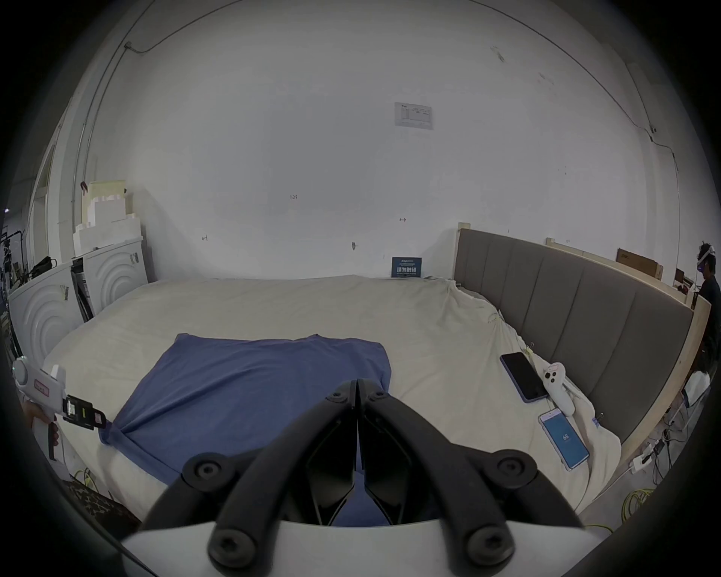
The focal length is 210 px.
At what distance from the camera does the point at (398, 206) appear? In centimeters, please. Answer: Approximately 111.9 centimetres.
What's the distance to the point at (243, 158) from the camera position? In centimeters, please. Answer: The point at (243, 158) sits about 98.5 centimetres away.
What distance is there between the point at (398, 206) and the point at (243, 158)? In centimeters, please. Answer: About 96.9 centimetres apart.
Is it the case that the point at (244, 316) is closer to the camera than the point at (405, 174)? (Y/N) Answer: Y.
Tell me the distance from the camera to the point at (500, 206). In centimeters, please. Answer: 110.6 centimetres or so.
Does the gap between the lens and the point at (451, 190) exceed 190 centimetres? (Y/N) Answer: N.
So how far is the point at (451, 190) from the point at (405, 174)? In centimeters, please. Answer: Approximately 28.6 centimetres.
